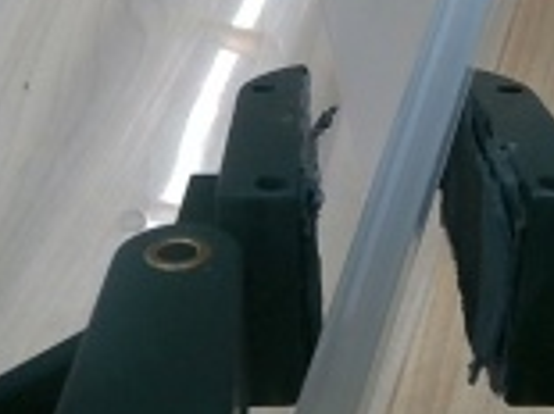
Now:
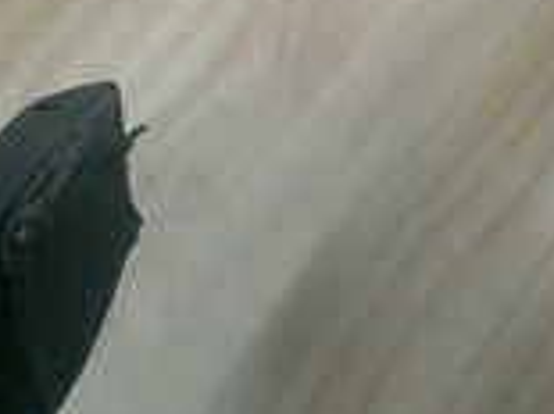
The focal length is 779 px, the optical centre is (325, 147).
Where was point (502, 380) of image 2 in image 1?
out of view
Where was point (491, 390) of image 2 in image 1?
out of view
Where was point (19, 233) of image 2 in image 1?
on the gripper
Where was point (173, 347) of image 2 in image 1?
out of view
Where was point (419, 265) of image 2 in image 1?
out of view
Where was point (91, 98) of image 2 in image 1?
on the gripper
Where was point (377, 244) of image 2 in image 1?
out of view
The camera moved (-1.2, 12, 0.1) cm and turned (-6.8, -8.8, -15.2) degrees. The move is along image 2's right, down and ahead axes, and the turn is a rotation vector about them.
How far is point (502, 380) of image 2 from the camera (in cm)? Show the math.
Match in image 1: out of view, so can't triangulate
Estimated depth ≈ 12.1 cm
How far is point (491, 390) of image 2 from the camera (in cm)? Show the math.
Match in image 1: out of view, so can't triangulate
Estimated depth ≈ 12.1 cm
